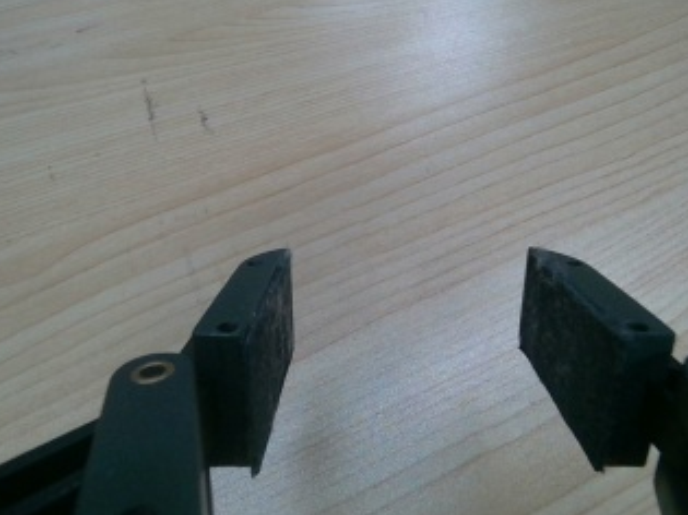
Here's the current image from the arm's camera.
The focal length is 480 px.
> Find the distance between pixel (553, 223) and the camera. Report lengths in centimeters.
16.6
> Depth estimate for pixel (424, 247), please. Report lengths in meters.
0.164
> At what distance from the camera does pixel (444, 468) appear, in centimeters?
12.6
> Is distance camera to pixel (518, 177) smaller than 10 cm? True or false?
False.
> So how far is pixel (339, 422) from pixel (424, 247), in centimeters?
6.5
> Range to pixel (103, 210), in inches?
7.1
